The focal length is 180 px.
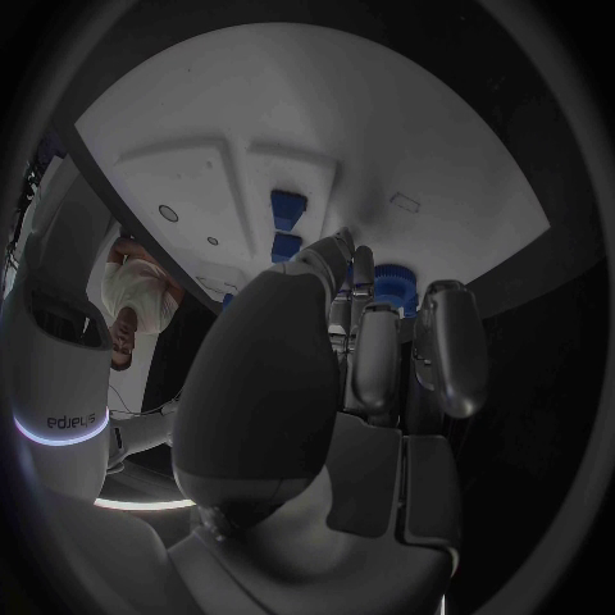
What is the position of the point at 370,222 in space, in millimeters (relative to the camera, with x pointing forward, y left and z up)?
(118, -45, 51)

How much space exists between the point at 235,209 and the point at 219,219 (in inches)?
0.88

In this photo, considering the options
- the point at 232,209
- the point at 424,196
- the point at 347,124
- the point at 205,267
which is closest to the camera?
the point at 347,124

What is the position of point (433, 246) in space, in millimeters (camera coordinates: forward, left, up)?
(118, -102, 41)

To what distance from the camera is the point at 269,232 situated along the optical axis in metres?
0.14

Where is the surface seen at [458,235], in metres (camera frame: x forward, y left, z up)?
(0.099, -0.113, 0.045)

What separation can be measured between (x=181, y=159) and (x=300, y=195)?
84mm

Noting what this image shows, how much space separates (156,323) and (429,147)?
1.21 meters

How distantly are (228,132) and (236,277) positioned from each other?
0.16m

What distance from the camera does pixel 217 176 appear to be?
3.59 inches

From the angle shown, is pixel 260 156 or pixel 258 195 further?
pixel 258 195

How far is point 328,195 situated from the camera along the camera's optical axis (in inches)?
3.79

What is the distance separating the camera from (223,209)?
0.387 feet

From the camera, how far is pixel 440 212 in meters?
0.09

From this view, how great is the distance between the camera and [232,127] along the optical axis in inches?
2.80

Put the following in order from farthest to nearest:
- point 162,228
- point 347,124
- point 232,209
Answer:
point 162,228 → point 232,209 → point 347,124

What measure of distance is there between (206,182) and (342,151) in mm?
91

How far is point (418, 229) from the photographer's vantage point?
0.11m

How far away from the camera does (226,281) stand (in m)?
0.22

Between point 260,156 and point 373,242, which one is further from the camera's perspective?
point 373,242

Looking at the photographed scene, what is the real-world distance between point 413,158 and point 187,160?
0.446 ft

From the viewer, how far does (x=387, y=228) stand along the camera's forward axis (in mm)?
119
